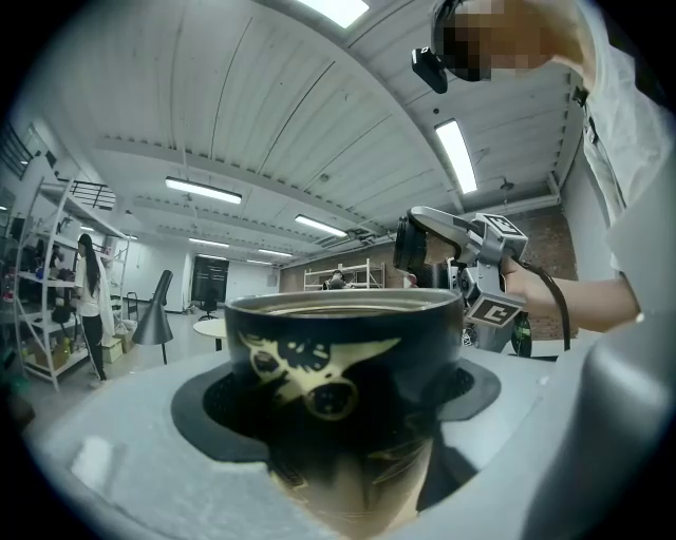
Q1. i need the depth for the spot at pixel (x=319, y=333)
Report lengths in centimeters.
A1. 5

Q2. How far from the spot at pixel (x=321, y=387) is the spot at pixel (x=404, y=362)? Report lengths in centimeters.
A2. 3

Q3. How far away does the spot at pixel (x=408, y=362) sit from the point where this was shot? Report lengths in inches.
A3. 2

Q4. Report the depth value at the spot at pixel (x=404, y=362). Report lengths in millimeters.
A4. 44

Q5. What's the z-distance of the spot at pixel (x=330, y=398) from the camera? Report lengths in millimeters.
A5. 40

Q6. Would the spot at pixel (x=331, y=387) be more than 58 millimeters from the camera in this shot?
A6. Nope.

